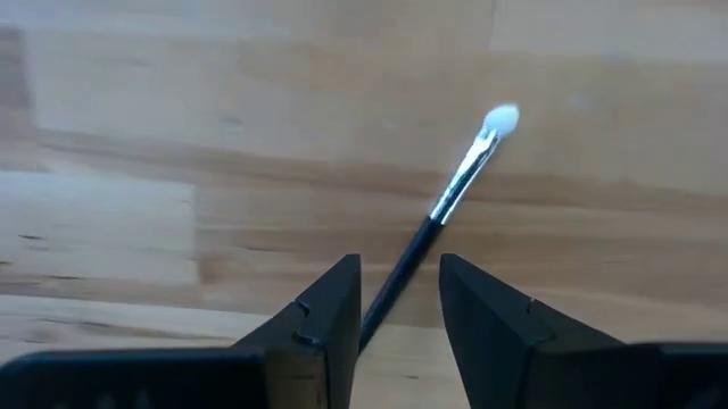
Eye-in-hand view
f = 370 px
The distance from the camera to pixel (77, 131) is 11.4 cm.
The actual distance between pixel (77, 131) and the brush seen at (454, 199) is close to 12.0 cm.
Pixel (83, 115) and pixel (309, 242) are 8.0 cm apart.
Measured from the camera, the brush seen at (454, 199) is 11.4 cm away.
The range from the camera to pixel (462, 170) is 11.2 cm.
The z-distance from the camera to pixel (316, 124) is 11.1 cm.
